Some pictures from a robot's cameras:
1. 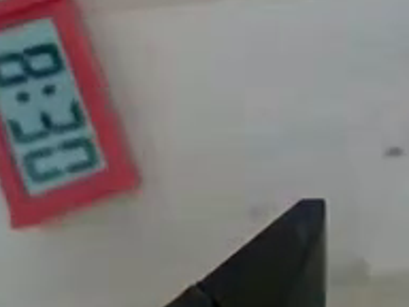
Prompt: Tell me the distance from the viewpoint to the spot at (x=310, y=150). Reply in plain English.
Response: 0.214 m, roughly.

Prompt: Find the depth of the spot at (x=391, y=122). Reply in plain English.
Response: I'd estimate 0.215 m.

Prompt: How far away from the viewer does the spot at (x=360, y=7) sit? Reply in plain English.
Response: That's 0.217 m.

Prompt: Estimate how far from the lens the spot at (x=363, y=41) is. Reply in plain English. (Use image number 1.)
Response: Roughly 0.217 m from the viewpoint.

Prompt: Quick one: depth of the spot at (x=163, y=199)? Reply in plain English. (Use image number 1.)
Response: The spot at (x=163, y=199) sits about 0.213 m away.

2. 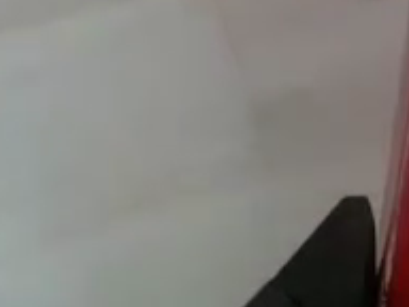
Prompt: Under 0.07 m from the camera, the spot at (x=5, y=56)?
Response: nope

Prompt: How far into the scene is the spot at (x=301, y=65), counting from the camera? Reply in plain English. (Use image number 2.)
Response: Somewhere near 0.151 m.

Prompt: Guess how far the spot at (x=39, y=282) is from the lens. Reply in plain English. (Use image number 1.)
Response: 0.212 m.

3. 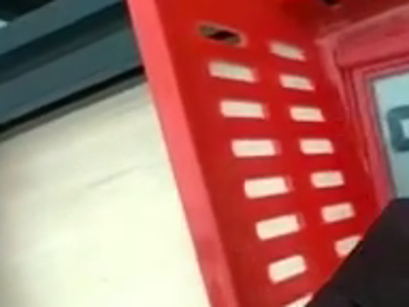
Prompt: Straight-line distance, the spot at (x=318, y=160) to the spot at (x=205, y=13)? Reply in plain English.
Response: Just about 0.036 m.

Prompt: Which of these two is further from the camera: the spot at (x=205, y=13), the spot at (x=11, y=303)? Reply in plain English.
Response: The spot at (x=11, y=303) lies farther out.

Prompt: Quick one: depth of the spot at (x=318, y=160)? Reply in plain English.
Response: It's about 0.132 m away.

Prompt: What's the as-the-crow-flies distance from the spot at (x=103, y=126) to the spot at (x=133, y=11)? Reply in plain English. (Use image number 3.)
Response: About 0.075 m apart.

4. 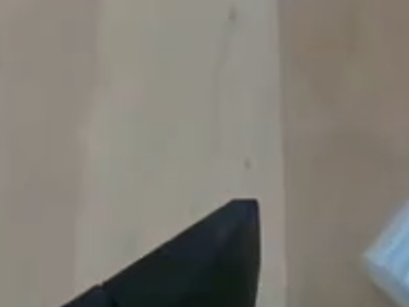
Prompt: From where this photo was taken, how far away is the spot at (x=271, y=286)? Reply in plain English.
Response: Roughly 0.145 m from the viewpoint.

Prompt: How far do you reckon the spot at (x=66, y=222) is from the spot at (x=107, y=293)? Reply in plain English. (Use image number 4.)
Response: That's roughly 0.085 m.

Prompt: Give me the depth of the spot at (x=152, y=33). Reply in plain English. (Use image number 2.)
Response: Somewhere near 0.156 m.

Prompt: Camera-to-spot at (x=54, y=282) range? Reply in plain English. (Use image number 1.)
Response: I'd say 0.212 m.

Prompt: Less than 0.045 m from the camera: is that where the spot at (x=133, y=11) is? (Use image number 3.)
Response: nope

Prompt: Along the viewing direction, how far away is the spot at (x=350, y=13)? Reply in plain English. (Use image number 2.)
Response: Maybe 0.150 m.

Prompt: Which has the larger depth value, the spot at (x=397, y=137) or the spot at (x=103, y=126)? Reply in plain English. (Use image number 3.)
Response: The spot at (x=103, y=126) is the more distant one.

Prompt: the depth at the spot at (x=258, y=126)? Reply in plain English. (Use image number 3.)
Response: Roughly 0.119 m from the viewpoint.

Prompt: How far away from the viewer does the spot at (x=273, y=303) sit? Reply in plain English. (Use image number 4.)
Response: The spot at (x=273, y=303) sits about 0.144 m away.

